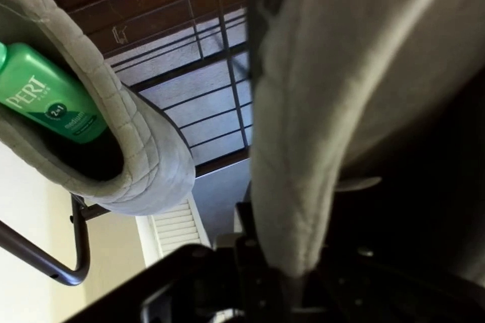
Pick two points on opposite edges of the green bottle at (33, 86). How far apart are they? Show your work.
Physical span ≈ 3.9 cm
Endpoints: (18, 112), (49, 59)
Apparent span = √((49 − 18)² + (112 − 59)²) = 61 px
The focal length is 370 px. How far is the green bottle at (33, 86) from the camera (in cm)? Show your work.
Distance from the camera = focal length × physical span / apparent span = 370 × 3.9 / 61 = 23.7 cm
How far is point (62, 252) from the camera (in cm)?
107.5
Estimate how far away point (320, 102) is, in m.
0.09
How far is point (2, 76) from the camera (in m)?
0.21
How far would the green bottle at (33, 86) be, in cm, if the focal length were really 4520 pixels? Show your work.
Distance from the camera = focal length × physical span / apparent span = 4520 × 3.9 / 61 = 289.0 cm
